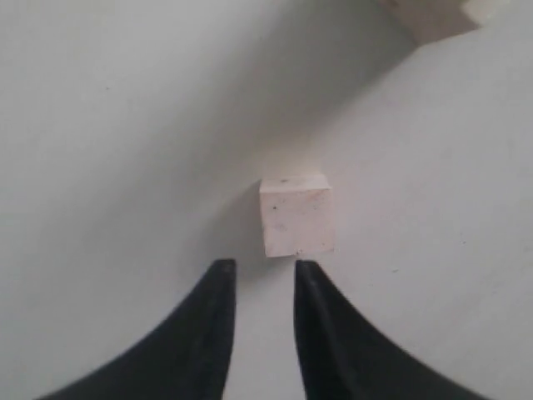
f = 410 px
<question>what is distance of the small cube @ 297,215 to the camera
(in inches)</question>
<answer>9.0</answer>
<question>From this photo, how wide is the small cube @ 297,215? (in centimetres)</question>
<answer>3.9</answer>
